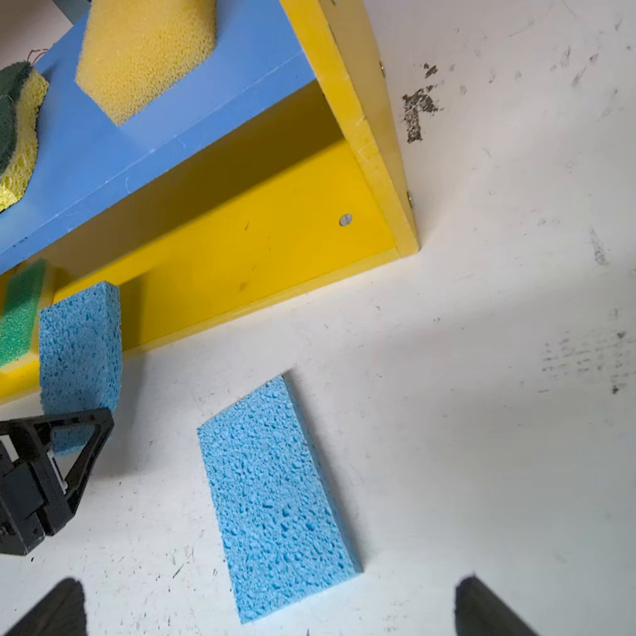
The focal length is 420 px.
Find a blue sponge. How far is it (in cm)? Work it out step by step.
Position in the image: (290, 555)
Opposite edges: (227, 409), (302, 598)
Apparent size = √((302 − 227)² + (598 − 409)²) = 203 px
True size ≈ 11.8 cm
Distance from the camera = focal length × true size ÷ apparent size = 420 × 11.8 ÷ 203 = 24.4 cm
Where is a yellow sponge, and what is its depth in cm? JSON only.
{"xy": [153, 29], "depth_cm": 19.3}
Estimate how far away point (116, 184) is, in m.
0.216
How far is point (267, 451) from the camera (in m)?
0.267
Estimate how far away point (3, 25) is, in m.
0.490
